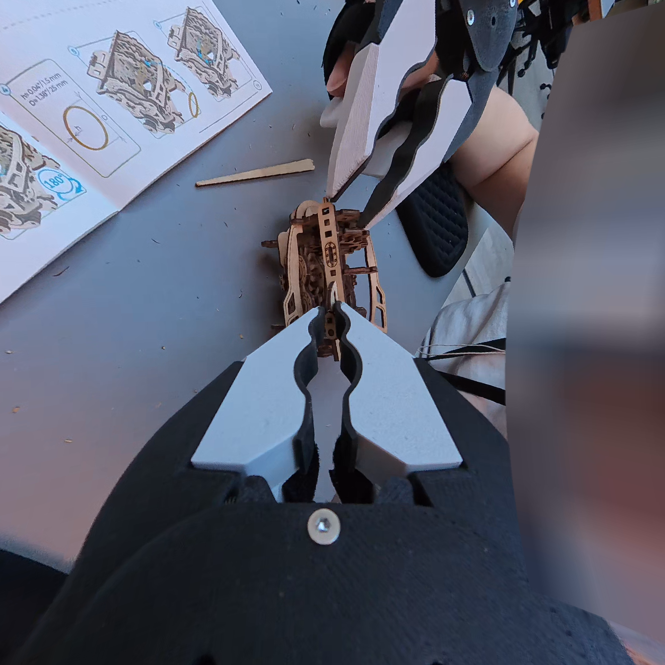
[request] how far past the spot at pixel x=50, y=263 is the spot at pixel x=180, y=278, depth-wise
I need it in cm. Leave out the unit.
[reply] 3.7
[request] i need the depth for the spot at pixel x=58, y=188
I need it in cm. Leave out the unit.
[reply] 13.1
[request] Looking at this photo, what's the depth of the spot at pixel x=163, y=110 (cm)? Leave out the unit.
[reply] 16.1
